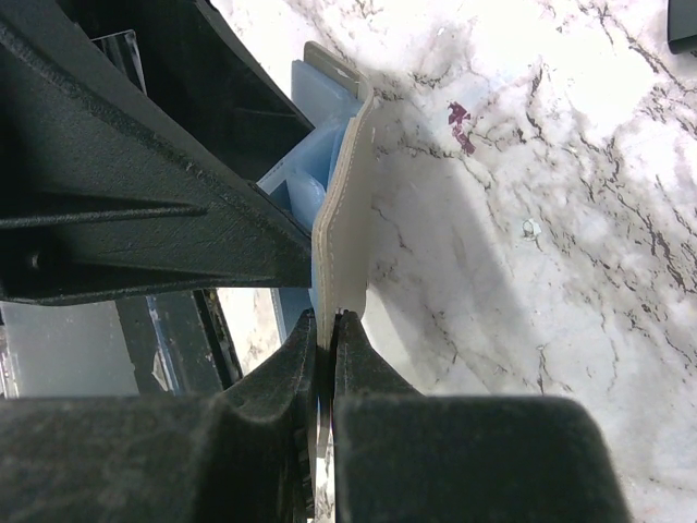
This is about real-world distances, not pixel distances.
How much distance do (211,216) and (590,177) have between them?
0.14 meters

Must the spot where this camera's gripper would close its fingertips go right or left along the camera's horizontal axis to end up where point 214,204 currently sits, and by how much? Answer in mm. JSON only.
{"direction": "left", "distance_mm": 29}

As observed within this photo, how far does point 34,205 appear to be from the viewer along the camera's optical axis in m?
0.10

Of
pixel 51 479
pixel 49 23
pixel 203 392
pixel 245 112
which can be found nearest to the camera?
pixel 51 479

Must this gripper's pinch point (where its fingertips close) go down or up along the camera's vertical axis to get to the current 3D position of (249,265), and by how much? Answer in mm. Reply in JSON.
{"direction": "up", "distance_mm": 19}

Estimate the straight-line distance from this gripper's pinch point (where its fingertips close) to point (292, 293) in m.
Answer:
0.02

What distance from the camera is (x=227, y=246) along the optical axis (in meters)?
0.12

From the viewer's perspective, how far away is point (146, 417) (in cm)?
3.3

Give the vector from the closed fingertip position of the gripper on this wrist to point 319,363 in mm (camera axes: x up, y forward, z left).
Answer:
(-3, -52, 2)

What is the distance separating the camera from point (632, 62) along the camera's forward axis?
150mm

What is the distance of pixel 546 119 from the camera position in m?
0.17

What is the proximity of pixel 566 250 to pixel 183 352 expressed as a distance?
295mm

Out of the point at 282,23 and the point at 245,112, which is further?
the point at 282,23

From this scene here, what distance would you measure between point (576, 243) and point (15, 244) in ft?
0.59

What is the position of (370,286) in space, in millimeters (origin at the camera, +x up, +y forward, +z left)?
(-11, 226, -10)

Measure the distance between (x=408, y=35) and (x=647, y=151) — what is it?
118 millimetres

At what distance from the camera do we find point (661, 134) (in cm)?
14.6

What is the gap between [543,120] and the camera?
0.554 ft

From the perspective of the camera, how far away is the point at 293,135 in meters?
0.16

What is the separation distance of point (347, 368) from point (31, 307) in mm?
656

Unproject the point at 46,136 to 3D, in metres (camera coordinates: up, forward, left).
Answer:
(0.029, 0.097, 0.070)

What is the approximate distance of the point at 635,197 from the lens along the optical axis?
0.15 m

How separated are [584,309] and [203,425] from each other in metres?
0.17

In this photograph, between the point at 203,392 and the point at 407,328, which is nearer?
the point at 407,328

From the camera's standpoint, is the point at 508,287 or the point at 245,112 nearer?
the point at 245,112

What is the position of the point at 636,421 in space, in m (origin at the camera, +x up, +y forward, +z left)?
(-0.058, 0.156, -0.105)

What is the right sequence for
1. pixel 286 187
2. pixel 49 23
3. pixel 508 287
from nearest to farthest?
pixel 49 23 < pixel 286 187 < pixel 508 287
